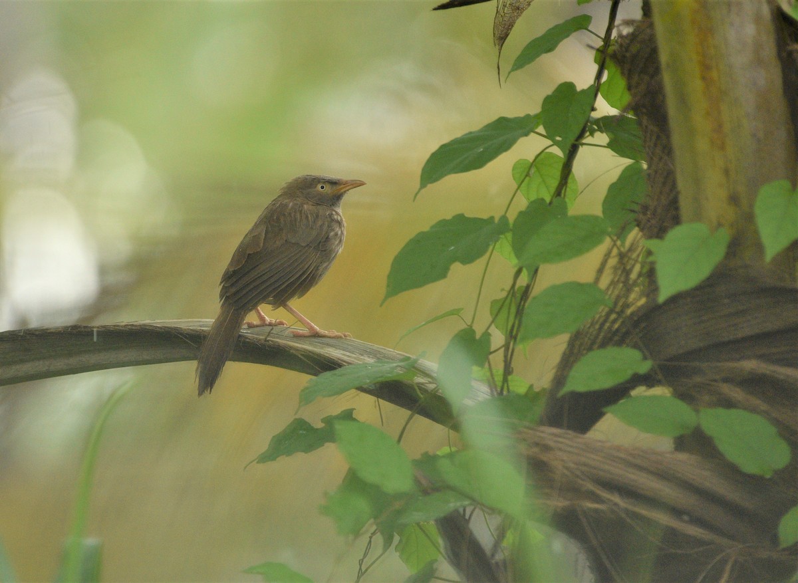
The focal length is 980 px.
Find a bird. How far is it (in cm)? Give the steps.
Position in the image: (278, 266)
Endpoints: (198, 391), (336, 179)
Apparent size = √((336 - 198)² + (391 - 179)²) = 253 px
Physical size ≈ 22.7 cm
Distance from the camera = focal length × physical size / apparent size = 980 × 22.7 / 253 = 87.9 cm
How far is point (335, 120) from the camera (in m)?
0.93
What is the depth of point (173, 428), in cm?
88.0
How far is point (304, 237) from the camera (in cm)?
88.8
